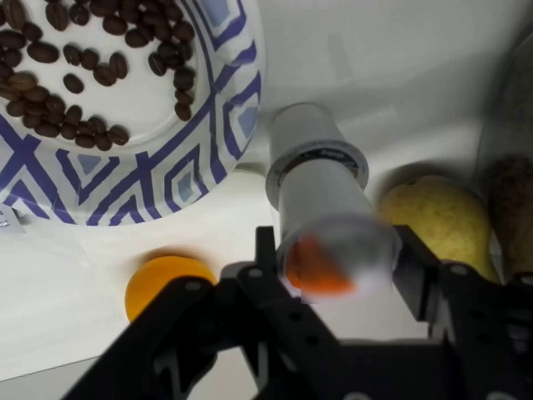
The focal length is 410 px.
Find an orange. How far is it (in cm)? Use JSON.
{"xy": [169, 267], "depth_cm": 26.3}
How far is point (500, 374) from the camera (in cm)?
7.5
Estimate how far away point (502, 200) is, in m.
0.22
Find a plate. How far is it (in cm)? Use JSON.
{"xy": [127, 185], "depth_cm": 21.4}
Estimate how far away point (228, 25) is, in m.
0.15
